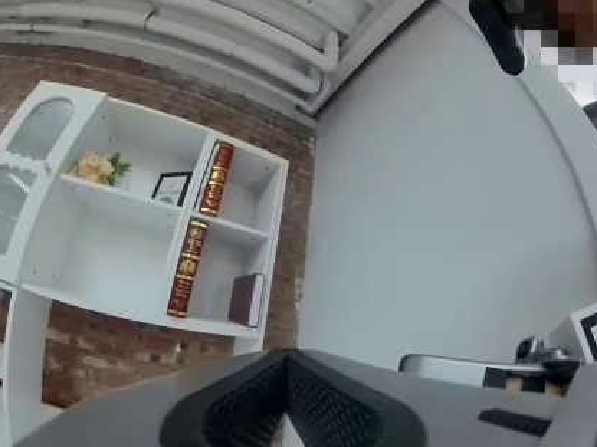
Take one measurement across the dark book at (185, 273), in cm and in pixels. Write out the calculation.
Real span ≈ 26.4 cm
Endpoints: (175, 315), (198, 221)
Apparent span = √((198 - 175)² + (315 - 221)²) = 97 px
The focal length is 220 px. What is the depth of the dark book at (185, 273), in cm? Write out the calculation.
Distance from the camera = focal length × real span / apparent span = 220 × 26.4 / 97 = 59.9 cm
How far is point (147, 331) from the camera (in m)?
0.715
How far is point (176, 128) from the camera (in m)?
0.678
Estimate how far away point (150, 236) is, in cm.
73.8
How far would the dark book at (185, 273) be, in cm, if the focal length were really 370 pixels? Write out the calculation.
Distance from the camera = focal length × real span / apparent span = 370 × 26.4 / 97 = 100.7 cm
